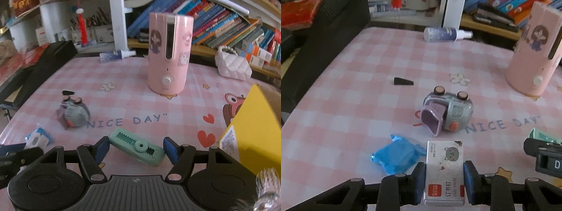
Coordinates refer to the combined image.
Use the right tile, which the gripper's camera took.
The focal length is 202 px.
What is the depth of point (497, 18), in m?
0.480
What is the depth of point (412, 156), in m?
0.205
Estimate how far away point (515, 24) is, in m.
0.502
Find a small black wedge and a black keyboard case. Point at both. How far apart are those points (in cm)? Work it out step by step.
Small black wedge: at (402, 81), depth: about 30.5 cm
Black keyboard case: at (324, 39), depth: about 30.7 cm
Gap across the image: about 18.4 cm
Depth gap = 30.7 - 30.5 = 0.2 cm
Total distance = sqrt(gap across the image^2 + depth gap^2) = sqrt(18.4^2 + 0.2^2) = 18.4 cm
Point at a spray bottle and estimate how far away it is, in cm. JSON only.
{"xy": [443, 34], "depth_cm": 42.3}
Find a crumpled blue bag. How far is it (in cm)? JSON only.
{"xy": [394, 158], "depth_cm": 19.2}
